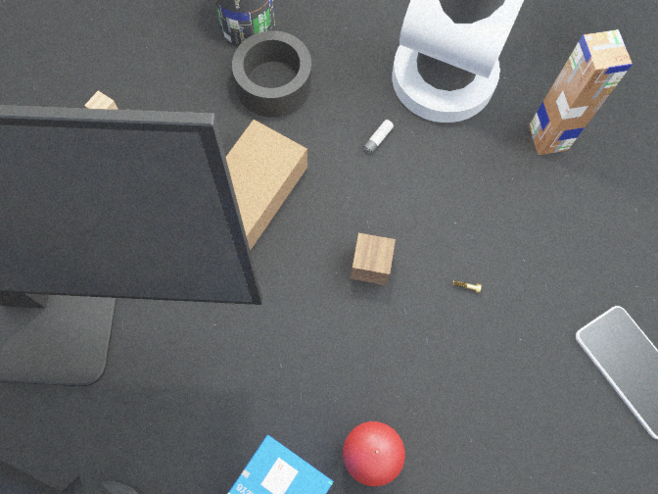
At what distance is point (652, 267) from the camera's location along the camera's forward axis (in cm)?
84.9

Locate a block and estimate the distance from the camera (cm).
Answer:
(372, 259), 79.6 cm

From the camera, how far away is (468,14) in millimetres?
754

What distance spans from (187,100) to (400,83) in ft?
0.964

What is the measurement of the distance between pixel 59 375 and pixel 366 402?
1.194 ft

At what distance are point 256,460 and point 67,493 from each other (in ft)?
0.604

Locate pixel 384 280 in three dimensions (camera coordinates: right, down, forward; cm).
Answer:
(6.8, 4.1, 81.7)

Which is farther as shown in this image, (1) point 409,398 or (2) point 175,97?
(2) point 175,97

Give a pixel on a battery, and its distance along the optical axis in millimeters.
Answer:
[378,136], 888 millimeters

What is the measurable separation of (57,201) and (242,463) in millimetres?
416

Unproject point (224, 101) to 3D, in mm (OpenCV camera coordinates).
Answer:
(-145, -202, 918)

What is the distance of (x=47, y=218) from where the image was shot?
1.614ft

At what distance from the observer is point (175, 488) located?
0.744 m

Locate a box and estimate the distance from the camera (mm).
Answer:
(580, 90), 759 mm

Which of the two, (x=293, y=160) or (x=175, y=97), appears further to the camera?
(x=175, y=97)

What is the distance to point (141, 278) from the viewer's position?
0.631 m

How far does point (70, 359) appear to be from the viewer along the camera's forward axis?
781 mm

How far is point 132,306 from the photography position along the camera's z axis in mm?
815

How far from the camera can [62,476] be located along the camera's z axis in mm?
745

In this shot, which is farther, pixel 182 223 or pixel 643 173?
pixel 643 173
